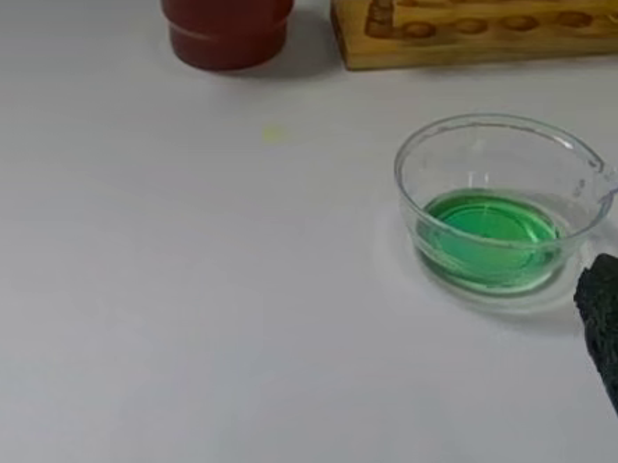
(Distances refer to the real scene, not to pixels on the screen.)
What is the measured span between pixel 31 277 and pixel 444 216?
19.0 cm

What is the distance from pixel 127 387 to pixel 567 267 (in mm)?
197

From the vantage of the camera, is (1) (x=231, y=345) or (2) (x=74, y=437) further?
(1) (x=231, y=345)

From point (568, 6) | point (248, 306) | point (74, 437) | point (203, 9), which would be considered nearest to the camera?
point (74, 437)

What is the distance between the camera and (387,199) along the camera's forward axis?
0.442 metres

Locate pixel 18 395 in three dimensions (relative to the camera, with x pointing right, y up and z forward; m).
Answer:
(-0.116, -0.066, 0.343)

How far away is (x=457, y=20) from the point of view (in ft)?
1.768

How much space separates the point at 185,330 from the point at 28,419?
0.250 feet

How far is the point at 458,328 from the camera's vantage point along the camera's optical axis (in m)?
0.381

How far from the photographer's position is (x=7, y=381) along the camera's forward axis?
34.8 centimetres

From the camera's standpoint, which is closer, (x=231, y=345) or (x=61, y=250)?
(x=231, y=345)

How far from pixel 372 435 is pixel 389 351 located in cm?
4.3

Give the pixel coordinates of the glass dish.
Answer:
(507, 207)

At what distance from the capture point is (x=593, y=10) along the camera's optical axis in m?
0.549

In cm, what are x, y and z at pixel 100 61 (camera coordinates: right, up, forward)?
(-12.2, 9.9, 52.2)

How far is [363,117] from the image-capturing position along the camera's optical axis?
488 mm

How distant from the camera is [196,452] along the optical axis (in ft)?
1.074

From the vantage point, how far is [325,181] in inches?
17.70
